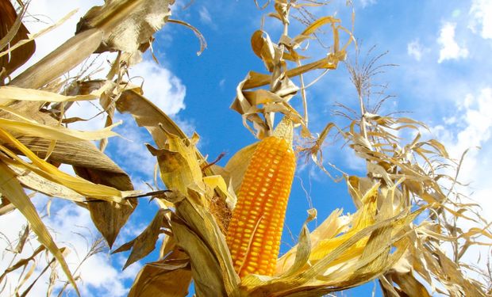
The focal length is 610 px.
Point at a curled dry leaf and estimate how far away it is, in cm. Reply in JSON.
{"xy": [144, 239], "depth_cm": 63.9}
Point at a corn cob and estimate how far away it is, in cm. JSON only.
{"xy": [261, 207], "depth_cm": 64.4}
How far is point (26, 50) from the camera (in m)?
0.644
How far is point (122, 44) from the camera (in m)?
0.662
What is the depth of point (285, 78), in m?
0.849
